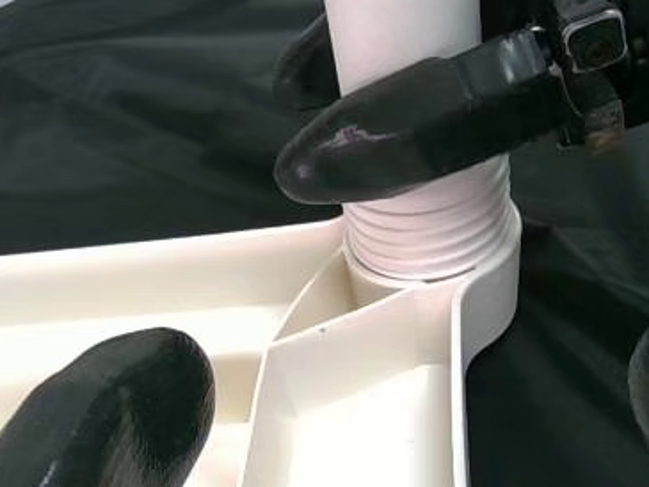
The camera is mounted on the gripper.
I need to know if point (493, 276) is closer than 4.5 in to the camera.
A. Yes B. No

B. No

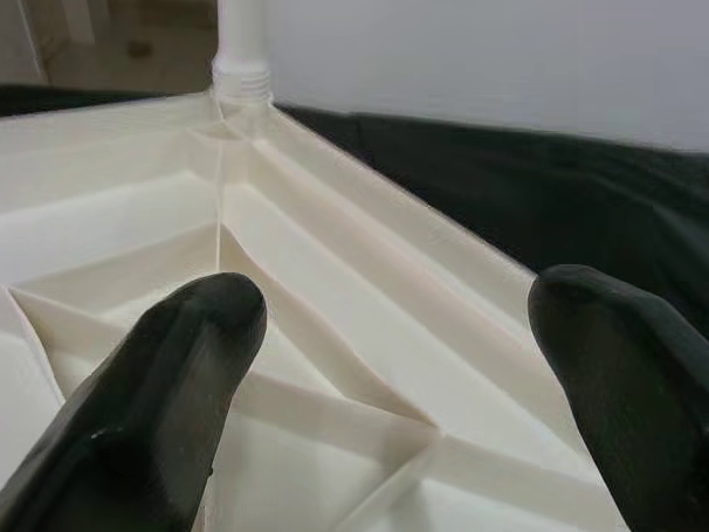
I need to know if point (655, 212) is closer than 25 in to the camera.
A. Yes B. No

A. Yes

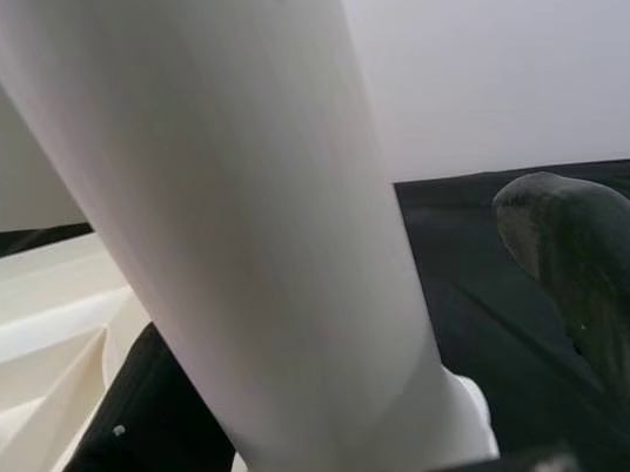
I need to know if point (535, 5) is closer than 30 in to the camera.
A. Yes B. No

A. Yes

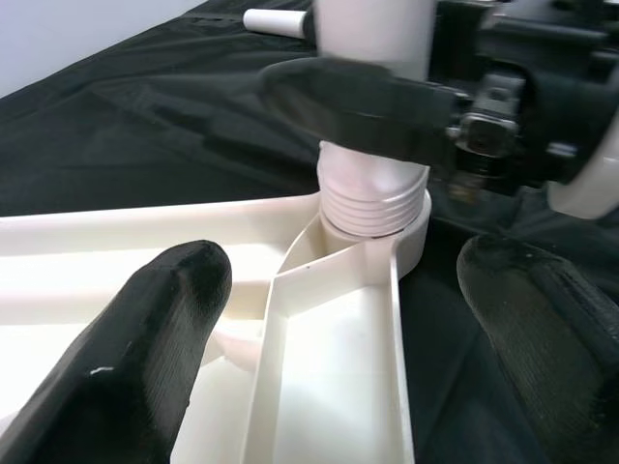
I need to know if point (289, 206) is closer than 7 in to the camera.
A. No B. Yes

A. No

